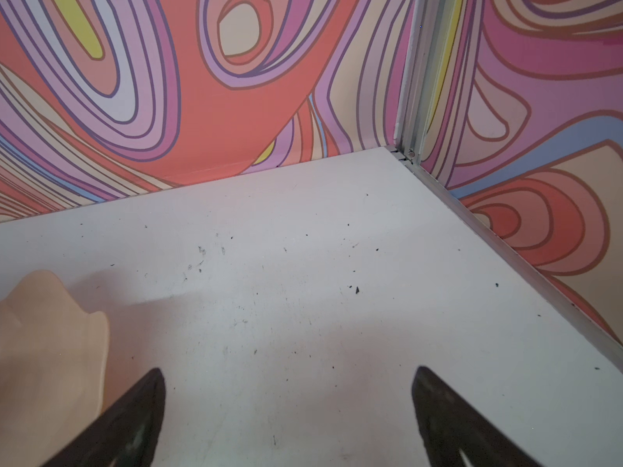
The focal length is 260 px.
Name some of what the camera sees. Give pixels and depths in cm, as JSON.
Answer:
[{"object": "table", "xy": [290, 263], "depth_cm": 28.3}]

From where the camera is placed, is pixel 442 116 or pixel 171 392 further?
pixel 442 116

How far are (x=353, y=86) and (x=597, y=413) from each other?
419 mm

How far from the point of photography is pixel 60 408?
17.2 cm

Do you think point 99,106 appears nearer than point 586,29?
No

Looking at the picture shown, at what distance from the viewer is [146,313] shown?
24.4 centimetres

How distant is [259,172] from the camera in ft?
1.375

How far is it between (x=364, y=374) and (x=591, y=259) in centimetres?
24.1

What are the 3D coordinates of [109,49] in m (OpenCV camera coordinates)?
(-0.268, -0.229, 0.320)

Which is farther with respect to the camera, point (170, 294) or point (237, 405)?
point (170, 294)

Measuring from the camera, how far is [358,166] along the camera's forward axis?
1.360 feet

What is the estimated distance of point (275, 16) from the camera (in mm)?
347

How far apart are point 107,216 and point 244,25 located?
32.1 centimetres

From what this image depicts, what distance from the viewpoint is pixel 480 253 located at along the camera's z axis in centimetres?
28.0

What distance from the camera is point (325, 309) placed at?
242 millimetres

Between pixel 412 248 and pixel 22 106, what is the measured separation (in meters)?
0.545

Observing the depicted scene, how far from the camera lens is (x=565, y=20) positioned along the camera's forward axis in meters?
0.247

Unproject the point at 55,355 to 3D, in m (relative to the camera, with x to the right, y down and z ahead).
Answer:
(-0.201, 0.090, 0.187)
